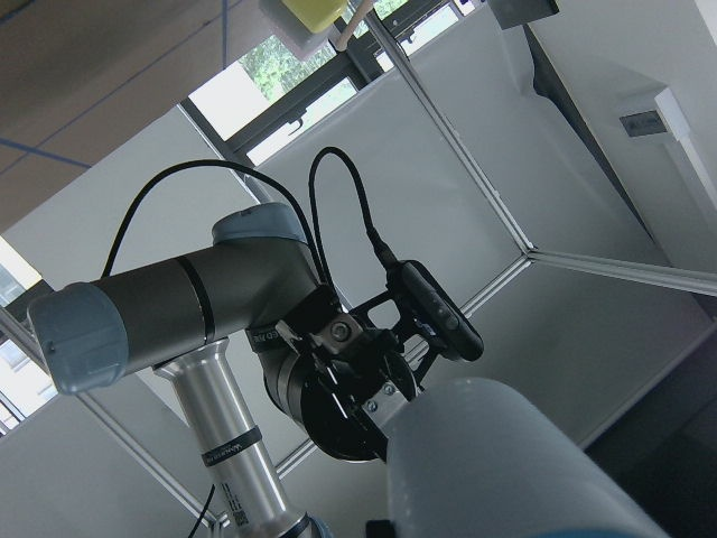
Seen from the camera, of the point at x=582, y=76 and the point at x=99, y=61 the further one is the point at x=582, y=76.
In this photo, of the point at x=401, y=442 and the point at x=597, y=207, the more distant one is the point at x=597, y=207.
In this image, the depth of the point at x=631, y=71 is roughly 2.5 m.
